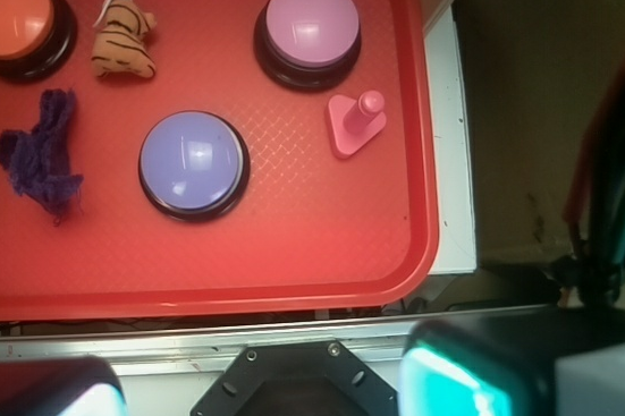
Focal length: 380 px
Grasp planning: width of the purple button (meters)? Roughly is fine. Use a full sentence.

Side to side, the width of the purple button is about 0.08 m.

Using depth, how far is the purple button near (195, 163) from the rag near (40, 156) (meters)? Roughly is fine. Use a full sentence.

The distance from the purple button to the rag is 0.11 m.

